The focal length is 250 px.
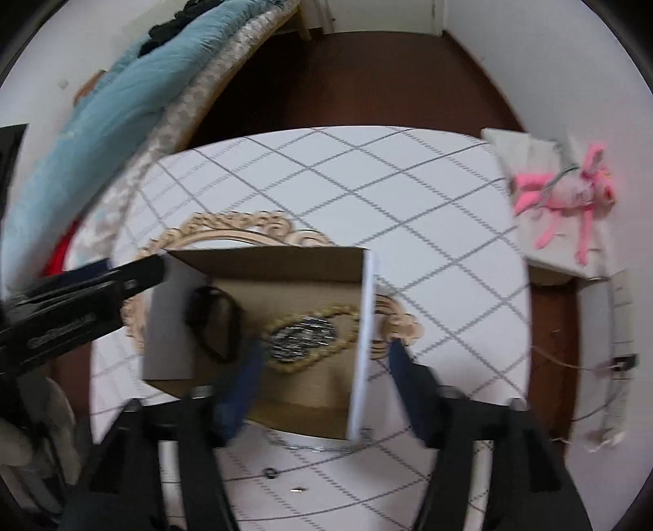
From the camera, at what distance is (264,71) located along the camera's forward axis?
3.794ft

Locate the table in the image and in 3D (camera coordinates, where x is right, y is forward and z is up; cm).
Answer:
(367, 172), at (4.7, 25.6, 11.5)

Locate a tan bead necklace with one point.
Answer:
[314,360]

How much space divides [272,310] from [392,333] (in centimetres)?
10.9

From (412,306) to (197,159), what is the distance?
359mm

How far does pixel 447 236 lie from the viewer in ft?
0.72

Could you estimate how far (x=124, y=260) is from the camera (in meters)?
0.29

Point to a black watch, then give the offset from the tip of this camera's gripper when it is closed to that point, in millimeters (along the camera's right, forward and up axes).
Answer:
(214, 323), offset (-112, 104, -9)

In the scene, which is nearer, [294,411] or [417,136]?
[294,411]

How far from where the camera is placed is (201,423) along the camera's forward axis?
62mm

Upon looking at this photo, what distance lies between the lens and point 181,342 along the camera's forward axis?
0.686ft

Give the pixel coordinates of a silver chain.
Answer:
(304,337)

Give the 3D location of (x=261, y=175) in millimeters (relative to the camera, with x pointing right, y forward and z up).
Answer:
(-77, 282, 124)

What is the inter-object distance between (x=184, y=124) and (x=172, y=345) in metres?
0.52

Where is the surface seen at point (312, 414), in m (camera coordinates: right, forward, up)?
(-0.010, 0.172, -0.105)

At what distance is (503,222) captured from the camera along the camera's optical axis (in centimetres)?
21.1

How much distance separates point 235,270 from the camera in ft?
0.72

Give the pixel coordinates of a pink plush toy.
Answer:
[571, 192]

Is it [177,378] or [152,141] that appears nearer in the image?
[177,378]

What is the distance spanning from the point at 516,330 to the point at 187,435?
0.827 feet

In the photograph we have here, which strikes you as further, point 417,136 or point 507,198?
point 417,136

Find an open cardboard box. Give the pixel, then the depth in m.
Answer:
(261, 262), 0.194 m

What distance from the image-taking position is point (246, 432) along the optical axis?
0.651 ft
